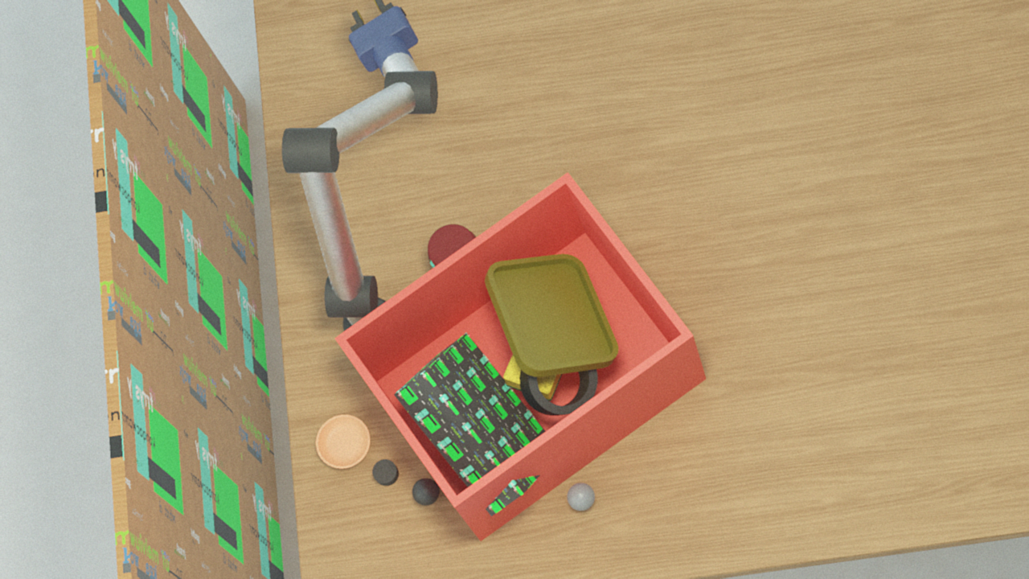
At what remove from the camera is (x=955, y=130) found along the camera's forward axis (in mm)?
3849

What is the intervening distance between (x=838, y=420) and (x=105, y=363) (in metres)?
1.056

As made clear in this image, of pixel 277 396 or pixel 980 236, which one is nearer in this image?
pixel 980 236

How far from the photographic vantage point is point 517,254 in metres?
3.789

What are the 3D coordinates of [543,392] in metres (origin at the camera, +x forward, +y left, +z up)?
(3.700, -0.041, -0.144)

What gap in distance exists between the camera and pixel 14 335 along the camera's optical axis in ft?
16.094

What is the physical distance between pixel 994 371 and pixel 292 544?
149.0 centimetres

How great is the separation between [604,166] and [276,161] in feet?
1.645

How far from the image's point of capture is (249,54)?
5.007 m

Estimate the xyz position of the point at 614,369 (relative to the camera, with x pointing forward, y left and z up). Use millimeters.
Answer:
(3815, -145, -116)

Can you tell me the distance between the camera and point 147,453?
12.722ft

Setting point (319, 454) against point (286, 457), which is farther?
point (286, 457)

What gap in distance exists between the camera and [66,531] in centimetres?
477.4

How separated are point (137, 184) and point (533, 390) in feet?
2.604

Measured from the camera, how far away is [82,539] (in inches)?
187.60

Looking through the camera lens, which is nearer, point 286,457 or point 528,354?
point 528,354

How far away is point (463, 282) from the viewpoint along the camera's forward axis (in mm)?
3752
